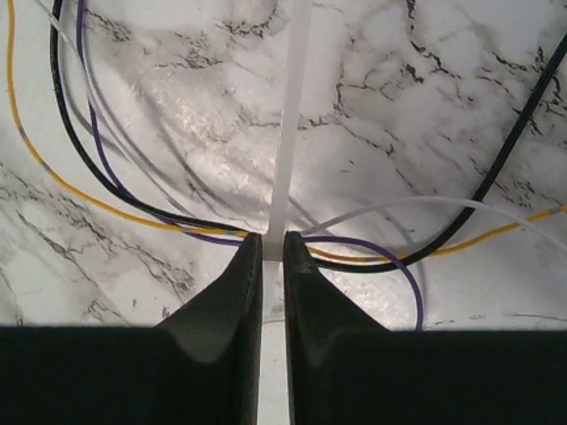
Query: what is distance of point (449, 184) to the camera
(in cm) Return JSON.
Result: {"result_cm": 15.5}
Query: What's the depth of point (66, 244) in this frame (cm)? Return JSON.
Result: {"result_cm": 21.6}
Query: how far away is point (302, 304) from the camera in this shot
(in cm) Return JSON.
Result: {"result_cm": 9.2}
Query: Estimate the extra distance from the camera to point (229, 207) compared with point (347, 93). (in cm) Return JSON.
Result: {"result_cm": 2.7}
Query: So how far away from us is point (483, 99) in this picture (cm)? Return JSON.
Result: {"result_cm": 14.4}
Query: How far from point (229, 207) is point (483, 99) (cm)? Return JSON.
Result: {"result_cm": 9.1}
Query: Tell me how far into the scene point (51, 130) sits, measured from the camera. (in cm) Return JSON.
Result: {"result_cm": 20.0}
